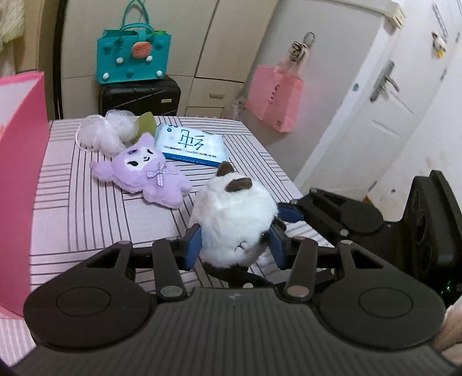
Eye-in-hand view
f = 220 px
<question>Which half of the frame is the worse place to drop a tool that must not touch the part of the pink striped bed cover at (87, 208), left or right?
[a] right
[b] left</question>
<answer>[b] left</answer>
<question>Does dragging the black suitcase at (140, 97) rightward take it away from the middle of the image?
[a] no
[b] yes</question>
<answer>[a] no</answer>
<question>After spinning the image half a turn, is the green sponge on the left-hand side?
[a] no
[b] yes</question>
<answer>[a] no</answer>
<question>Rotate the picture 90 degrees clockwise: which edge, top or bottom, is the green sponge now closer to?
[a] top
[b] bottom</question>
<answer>[a] top</answer>
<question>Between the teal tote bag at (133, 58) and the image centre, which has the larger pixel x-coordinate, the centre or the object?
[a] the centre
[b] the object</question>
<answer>[a] the centre</answer>
